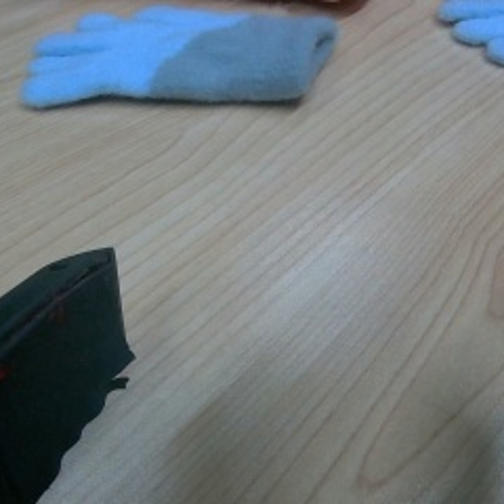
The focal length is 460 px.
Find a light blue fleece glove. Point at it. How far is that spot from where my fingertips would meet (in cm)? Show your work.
Where the fingertips would meet: pixel (339, 282), depth ~ 11.4 cm
Light blue fleece glove: pixel (177, 53), depth ~ 19.6 cm
Forward = object depth - fingertip depth = 19.6 - 11.4 = 8.2 cm
Right of the fingertips ~ -6.3 cm
Down from the fingertips ~ -9.3 cm
Straight-line distance = sqrt(forward**2 + right**2 + down**2) = sqrt(8.2**2 + (-6.3)**2 + (-9.3)**2) = 13.9 cm
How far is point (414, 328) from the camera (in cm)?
12.6
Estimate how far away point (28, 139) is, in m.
0.181
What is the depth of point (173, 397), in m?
0.115
